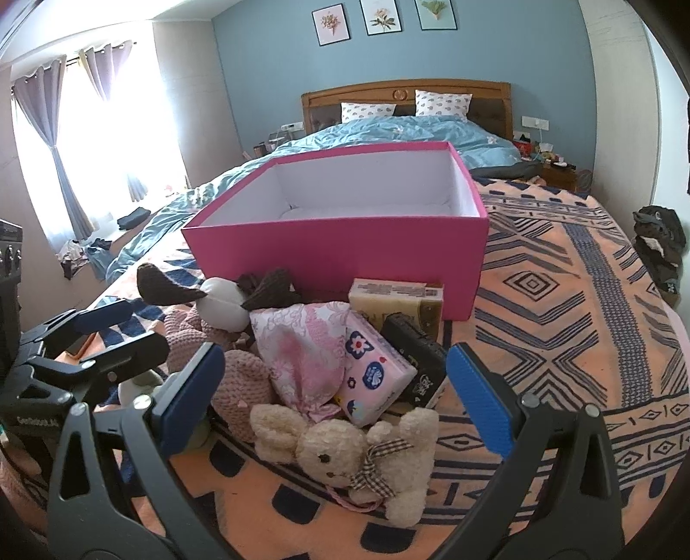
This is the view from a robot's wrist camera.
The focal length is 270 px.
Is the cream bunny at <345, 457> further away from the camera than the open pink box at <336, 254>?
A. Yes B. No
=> B.
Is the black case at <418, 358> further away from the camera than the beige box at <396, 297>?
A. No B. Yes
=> A.
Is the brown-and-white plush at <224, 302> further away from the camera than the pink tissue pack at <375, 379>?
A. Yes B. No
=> A.
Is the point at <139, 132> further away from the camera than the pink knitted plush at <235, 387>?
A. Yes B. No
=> A.
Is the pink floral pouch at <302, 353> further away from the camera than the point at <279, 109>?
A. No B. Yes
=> A.
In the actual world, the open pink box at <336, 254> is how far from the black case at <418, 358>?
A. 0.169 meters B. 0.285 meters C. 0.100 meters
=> C.
